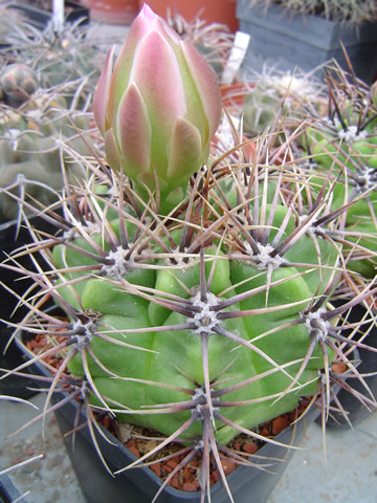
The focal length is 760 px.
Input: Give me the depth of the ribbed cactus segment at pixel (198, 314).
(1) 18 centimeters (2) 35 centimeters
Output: (1) 18 centimeters
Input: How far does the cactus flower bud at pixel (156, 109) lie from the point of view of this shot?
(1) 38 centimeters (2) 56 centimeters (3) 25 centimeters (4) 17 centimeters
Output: (4) 17 centimeters
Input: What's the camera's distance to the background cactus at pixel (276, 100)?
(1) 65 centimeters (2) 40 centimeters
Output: (2) 40 centimeters
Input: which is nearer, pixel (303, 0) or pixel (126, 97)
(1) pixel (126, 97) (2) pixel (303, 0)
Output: (1) pixel (126, 97)
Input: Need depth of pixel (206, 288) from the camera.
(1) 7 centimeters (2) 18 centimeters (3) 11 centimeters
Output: (2) 18 centimeters
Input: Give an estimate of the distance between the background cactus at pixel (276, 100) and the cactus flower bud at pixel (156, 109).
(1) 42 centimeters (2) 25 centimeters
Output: (2) 25 centimeters
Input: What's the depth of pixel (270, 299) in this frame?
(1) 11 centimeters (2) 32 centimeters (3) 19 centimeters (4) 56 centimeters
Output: (3) 19 centimeters
